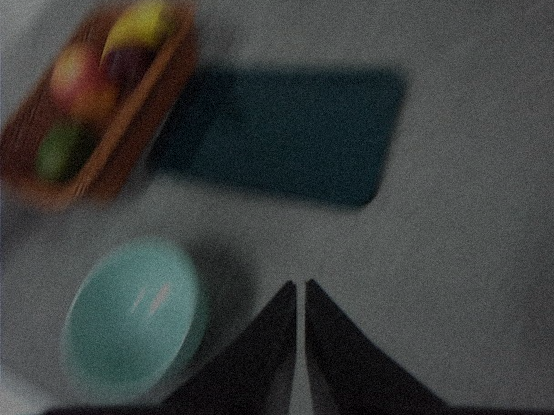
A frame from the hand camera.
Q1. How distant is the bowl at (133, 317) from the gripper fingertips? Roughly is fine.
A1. 30 cm

